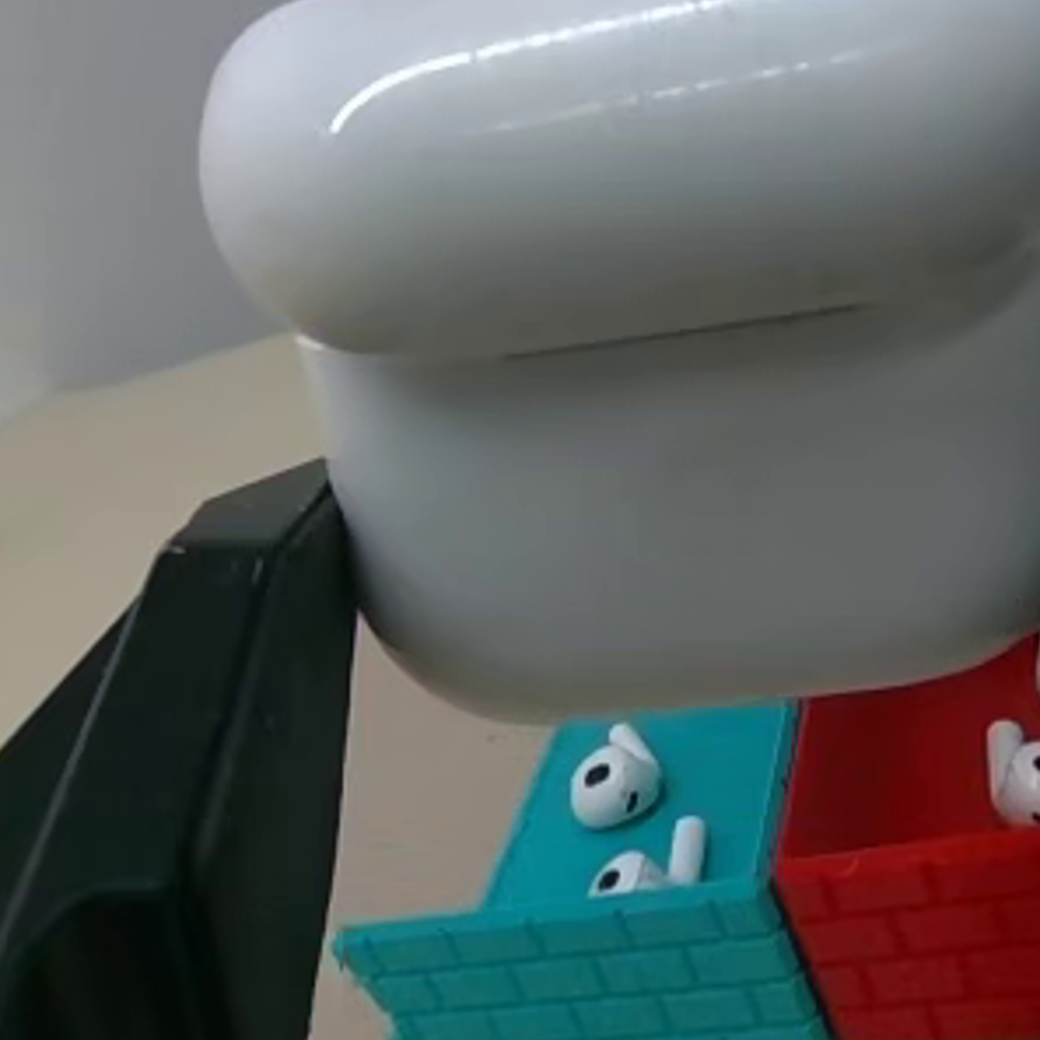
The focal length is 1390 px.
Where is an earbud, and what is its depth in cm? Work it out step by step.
Location: (618, 786)
Endpoints: (579, 821), (648, 751)
Apparent size = sqrt((648 - 579)^2 + (821 - 751)^2) = 98 px
Physical size ≈ 1.9 cm
Distance from the camera = focal length * physical size / apparent size = 1390 * 1.9 / 98 = 26.9 cm
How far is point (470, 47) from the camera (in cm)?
7.3
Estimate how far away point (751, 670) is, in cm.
9.1
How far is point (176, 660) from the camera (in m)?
0.07
